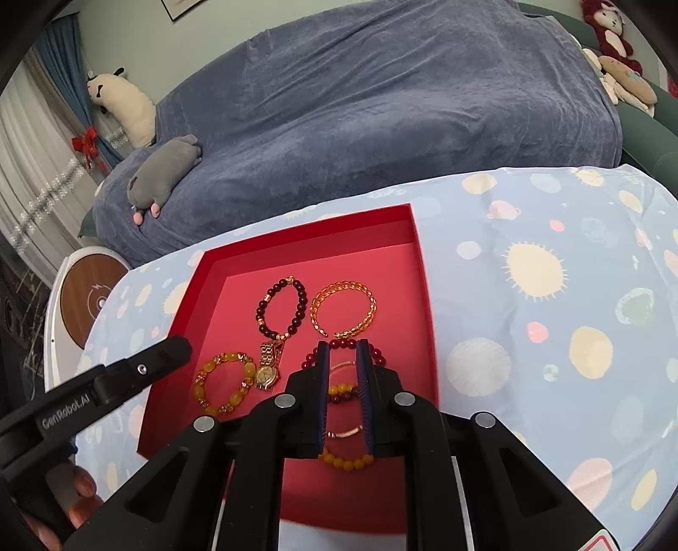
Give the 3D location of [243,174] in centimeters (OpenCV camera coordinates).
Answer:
(-31.1, -35.5, 74.6)

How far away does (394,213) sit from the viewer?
229mm

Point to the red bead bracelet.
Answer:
(345, 345)

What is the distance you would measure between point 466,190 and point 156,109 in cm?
177.8

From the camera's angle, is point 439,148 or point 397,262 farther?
point 439,148

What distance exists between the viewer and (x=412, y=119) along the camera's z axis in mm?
603

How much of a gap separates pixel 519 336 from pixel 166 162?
4.161 feet

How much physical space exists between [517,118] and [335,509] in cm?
90.4

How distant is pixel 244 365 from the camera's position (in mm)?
225

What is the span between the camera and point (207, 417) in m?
0.066

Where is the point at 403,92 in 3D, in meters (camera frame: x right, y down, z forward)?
(0.223, -0.684, 0.728)

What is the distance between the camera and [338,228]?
0.249 metres

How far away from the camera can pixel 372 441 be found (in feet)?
0.220

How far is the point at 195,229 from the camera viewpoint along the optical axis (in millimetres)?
837

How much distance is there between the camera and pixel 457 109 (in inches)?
22.95

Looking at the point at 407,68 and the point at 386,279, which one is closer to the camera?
the point at 386,279

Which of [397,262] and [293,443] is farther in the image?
[397,262]

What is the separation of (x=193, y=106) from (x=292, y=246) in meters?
1.372
